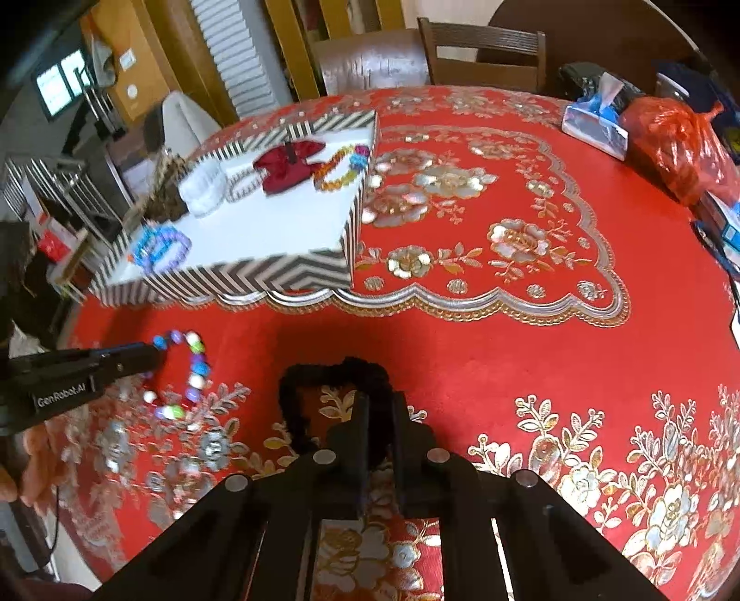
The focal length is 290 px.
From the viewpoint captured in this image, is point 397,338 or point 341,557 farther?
point 397,338

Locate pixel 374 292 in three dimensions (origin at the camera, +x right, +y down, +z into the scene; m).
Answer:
(0.001, -0.022, 0.176)

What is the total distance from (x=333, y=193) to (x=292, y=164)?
0.07m

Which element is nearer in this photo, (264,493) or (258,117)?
(264,493)

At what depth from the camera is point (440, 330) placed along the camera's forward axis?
157mm

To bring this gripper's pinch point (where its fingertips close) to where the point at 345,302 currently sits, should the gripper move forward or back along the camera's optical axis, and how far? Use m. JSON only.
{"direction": "forward", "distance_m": 0.047}

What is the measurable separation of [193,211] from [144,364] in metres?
0.19

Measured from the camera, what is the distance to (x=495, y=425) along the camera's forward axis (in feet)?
0.42

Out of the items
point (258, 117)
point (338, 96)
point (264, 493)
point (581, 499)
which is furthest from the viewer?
point (258, 117)

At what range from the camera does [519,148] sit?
0.24m

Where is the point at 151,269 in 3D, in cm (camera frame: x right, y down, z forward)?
(-24.2, -6.4, 23.7)

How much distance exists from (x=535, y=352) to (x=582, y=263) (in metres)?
0.09

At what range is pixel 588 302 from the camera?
0.15 meters

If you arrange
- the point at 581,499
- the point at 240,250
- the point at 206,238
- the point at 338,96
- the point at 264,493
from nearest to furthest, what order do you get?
the point at 264,493, the point at 581,499, the point at 240,250, the point at 206,238, the point at 338,96

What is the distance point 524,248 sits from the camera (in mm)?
175

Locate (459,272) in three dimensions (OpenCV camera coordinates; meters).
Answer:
(0.055, -0.035, 0.173)

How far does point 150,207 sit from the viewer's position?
26.5 cm

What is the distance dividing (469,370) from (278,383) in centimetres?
10.7

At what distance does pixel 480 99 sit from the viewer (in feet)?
1.11

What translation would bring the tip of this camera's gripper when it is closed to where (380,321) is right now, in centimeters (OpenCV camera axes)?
(0.3, -4.0, 3.7)

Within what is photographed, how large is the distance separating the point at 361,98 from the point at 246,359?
1.618 feet

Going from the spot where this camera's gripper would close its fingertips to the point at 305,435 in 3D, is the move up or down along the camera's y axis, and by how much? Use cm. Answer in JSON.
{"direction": "down", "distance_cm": 2.0}

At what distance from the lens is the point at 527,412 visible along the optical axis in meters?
0.13

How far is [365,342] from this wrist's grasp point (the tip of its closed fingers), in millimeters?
43

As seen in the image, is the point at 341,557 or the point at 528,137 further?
the point at 528,137

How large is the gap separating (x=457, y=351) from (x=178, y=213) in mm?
346

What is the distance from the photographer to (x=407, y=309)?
16.7 cm
